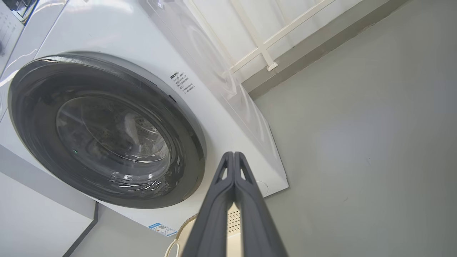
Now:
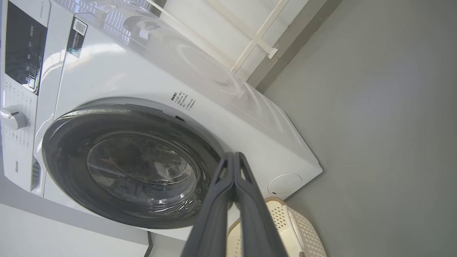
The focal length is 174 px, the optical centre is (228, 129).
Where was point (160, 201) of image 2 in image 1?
[125, 176]
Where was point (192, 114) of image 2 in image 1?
[186, 98]
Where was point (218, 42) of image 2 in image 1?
[225, 38]
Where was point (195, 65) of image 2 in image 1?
[201, 51]
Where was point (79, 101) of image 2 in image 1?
[70, 47]
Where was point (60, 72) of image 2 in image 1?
[59, 10]
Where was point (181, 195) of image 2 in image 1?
[149, 176]
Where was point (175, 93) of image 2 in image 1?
[177, 73]
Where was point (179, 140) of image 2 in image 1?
[165, 120]
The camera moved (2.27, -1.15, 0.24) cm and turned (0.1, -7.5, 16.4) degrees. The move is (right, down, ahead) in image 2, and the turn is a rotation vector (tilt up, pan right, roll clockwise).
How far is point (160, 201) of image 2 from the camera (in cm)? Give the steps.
In image 1: (125, 176)
Lens distortion: small
Without the rotation = (125, 176) rotated by (-0.1, 7.5, -16.4) degrees = (169, 196)
Parallax in x = 169 - 160 = 9 px, too small to triangulate
Depth ~ 54.2 cm
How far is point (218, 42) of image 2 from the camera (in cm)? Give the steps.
In image 1: (225, 38)
Lens distortion: small
Without the rotation = (225, 38) rotated by (-0.1, 7.5, -16.4) degrees = (222, 40)
Parallax in x = 222 - 218 = 4 px, too small to triangulate
Depth ~ 103.9 cm
